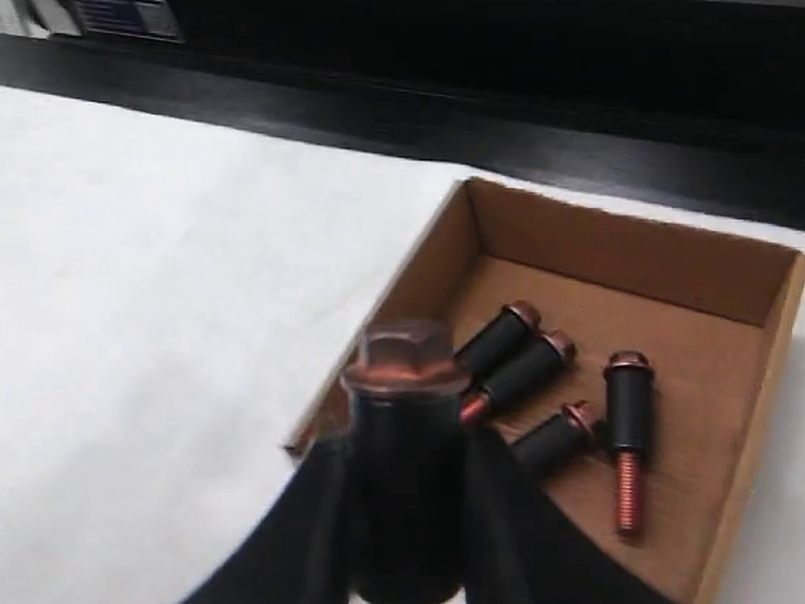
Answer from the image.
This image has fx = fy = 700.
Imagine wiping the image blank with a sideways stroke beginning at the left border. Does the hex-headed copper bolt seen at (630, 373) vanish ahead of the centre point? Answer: no
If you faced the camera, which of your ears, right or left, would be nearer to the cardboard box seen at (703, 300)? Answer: left
